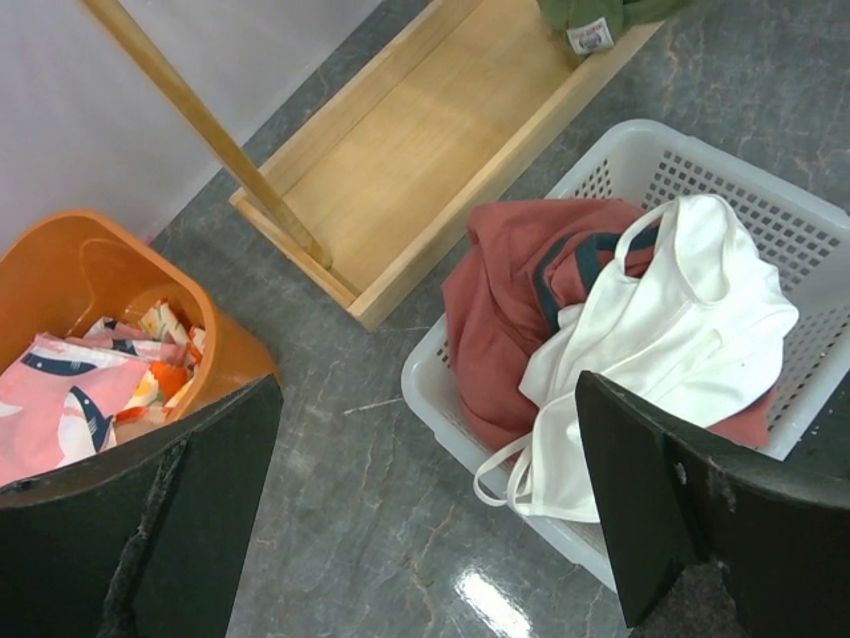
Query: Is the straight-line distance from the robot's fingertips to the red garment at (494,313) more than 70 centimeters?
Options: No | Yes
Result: No
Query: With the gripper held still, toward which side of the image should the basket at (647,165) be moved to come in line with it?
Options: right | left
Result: left
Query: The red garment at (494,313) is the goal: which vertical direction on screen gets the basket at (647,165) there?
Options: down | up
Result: down
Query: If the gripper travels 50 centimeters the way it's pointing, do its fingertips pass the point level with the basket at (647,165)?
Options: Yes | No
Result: Yes
